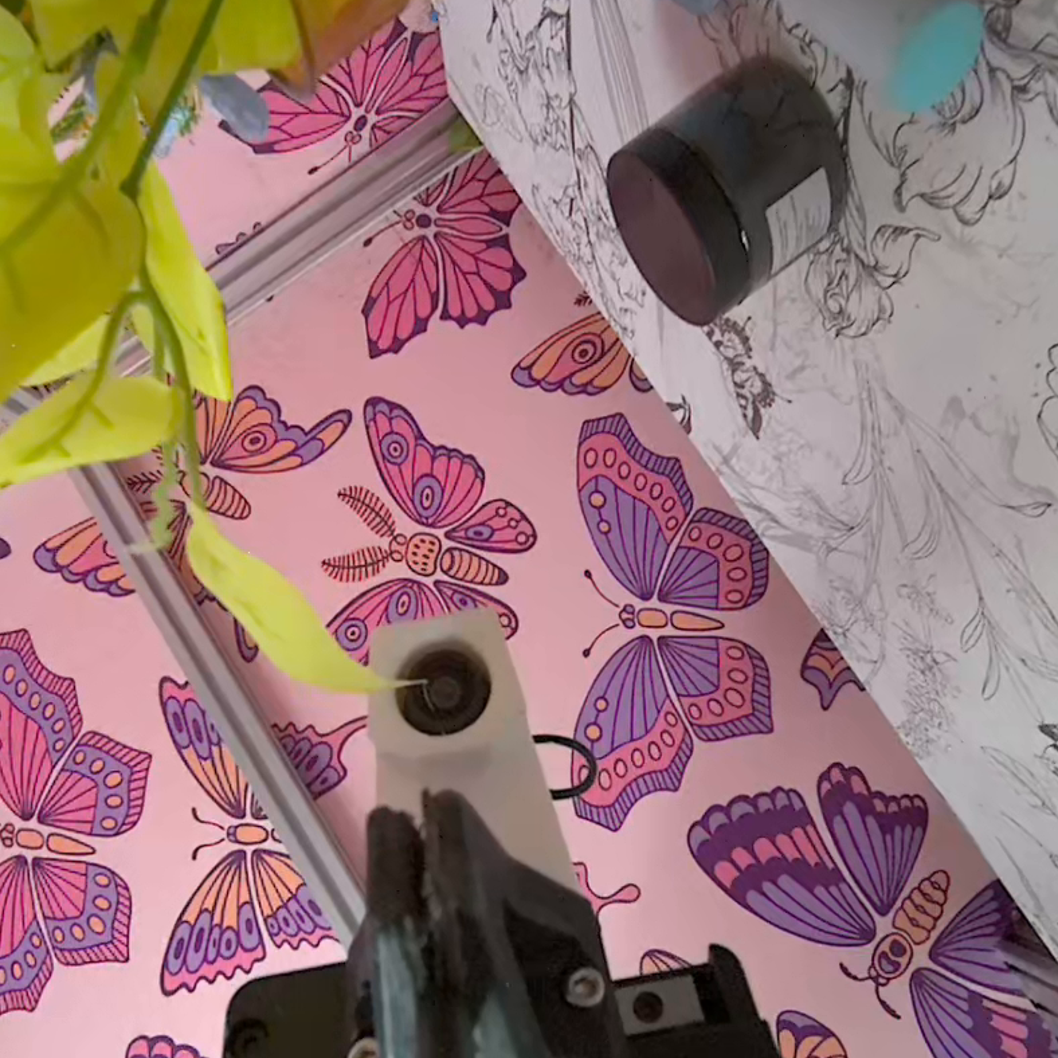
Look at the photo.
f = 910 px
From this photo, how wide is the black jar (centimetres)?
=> 5.6
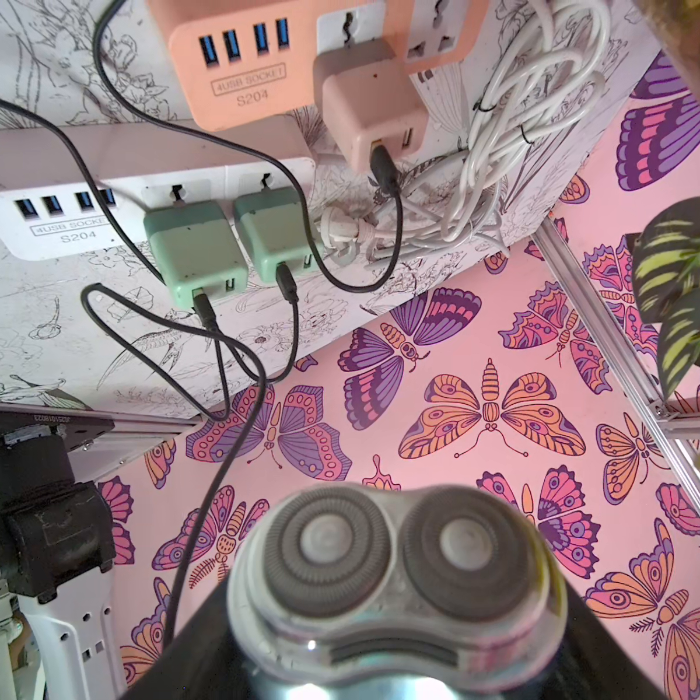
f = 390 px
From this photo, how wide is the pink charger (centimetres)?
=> 4.5
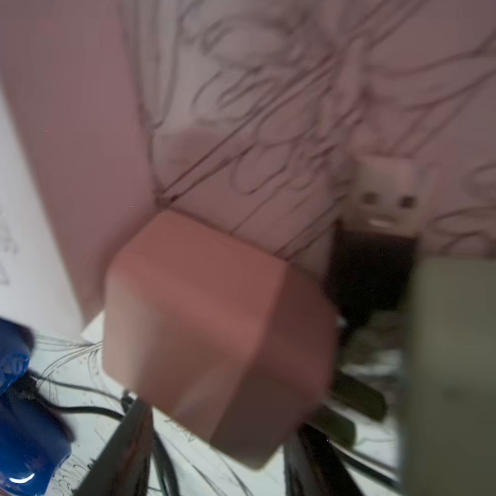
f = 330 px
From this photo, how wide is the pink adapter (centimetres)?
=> 4.9
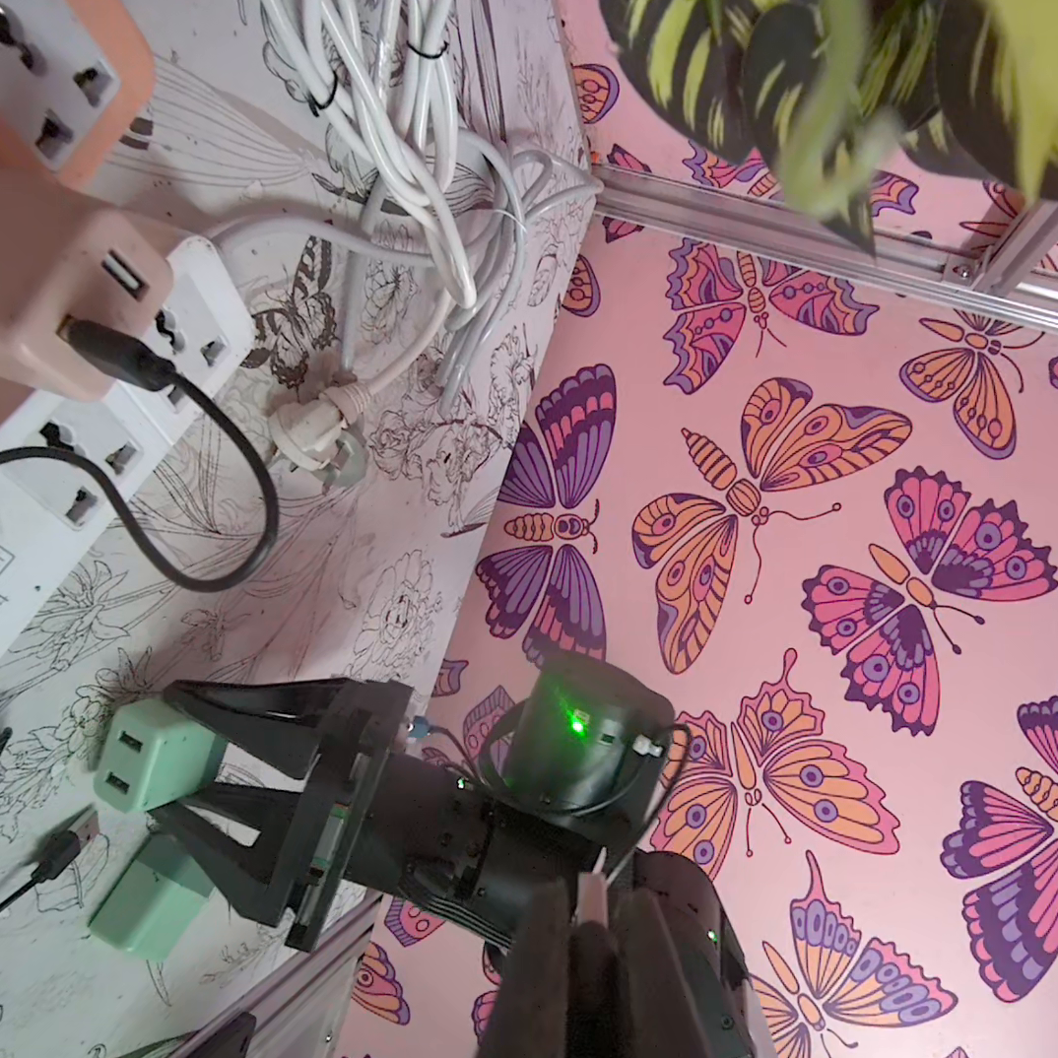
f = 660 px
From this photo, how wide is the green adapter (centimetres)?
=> 4.6
